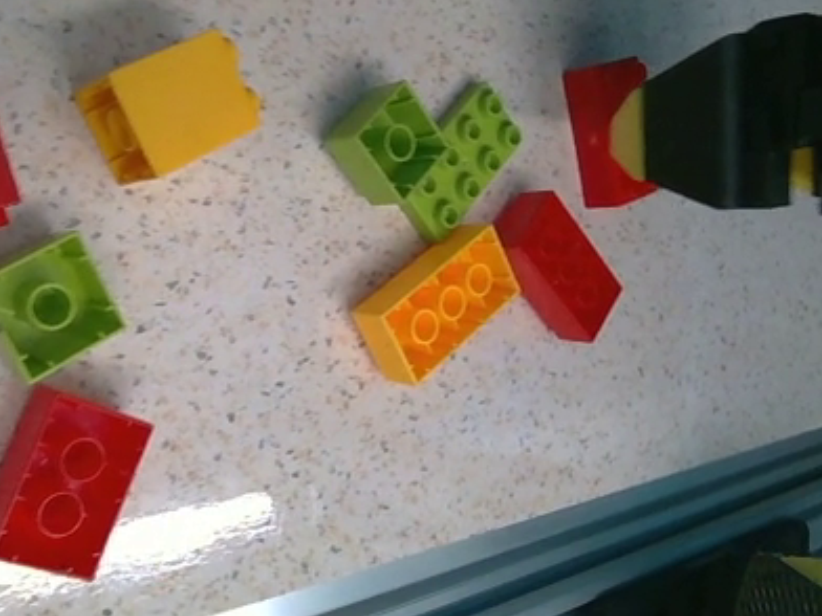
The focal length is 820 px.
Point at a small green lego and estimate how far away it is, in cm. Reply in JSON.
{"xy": [384, 145], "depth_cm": 28.6}
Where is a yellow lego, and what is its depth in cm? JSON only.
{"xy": [449, 292], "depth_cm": 31.2}
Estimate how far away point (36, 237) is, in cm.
24.2
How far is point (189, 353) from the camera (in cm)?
27.1
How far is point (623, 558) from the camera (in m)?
0.414
